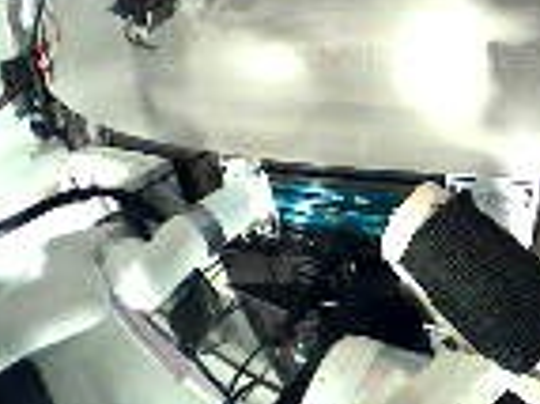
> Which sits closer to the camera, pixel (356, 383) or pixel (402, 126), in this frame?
pixel (356, 383)
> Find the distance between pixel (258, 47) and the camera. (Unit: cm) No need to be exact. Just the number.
33
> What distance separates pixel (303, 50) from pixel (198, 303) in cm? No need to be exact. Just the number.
178
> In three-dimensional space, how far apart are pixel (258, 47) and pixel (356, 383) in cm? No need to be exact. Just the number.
37
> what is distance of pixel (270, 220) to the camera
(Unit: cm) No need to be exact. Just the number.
63
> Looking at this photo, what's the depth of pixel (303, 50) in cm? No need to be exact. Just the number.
29
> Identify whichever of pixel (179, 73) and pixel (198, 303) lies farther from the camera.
pixel (198, 303)
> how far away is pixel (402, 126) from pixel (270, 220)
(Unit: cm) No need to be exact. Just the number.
41
